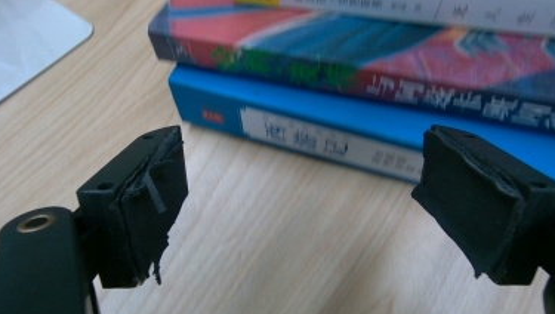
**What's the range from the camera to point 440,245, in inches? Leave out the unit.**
5.1

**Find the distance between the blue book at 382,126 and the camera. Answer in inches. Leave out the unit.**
4.8

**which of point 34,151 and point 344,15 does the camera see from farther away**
point 34,151

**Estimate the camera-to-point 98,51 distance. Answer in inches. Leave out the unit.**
7.9

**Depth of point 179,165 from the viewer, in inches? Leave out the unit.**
3.8

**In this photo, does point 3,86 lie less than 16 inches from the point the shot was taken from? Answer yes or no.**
yes

